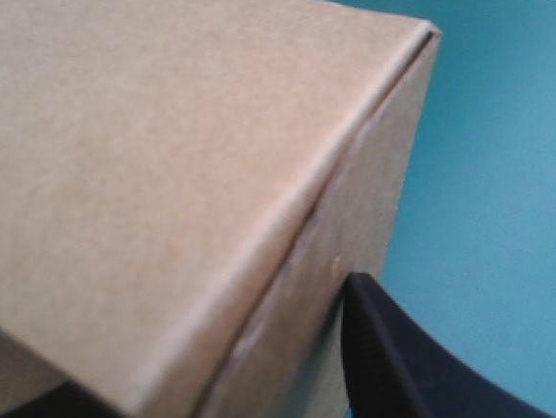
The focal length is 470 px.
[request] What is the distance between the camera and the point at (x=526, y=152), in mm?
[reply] I'd say 300 mm.
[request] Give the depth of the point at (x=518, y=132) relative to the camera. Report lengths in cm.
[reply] It's about 30.9 cm away.
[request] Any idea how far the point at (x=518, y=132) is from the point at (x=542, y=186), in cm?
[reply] Somewhere around 4.2 cm.
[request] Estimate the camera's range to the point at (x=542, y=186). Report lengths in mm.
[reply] Roughly 286 mm from the viewpoint.
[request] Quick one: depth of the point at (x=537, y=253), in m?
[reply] Looks like 0.264 m.
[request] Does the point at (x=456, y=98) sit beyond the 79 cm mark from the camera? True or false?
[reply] False.
